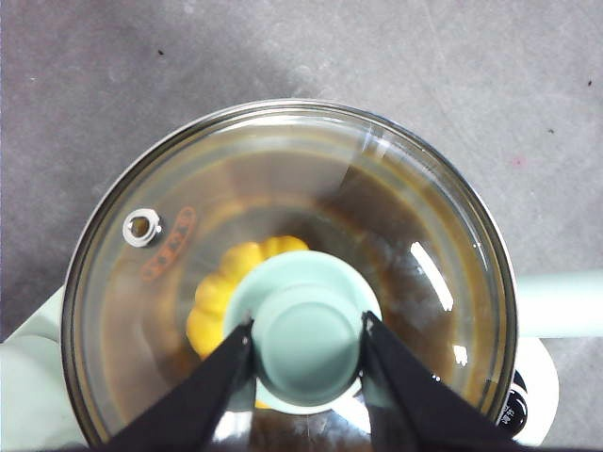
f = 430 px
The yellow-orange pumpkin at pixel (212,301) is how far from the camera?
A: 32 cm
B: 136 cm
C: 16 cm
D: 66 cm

C

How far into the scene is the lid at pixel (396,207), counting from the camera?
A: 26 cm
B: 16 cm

B

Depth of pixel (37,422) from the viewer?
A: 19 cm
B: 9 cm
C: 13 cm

A

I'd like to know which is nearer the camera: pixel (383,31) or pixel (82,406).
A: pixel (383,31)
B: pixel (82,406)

B

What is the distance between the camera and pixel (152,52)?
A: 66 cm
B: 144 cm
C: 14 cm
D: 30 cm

D

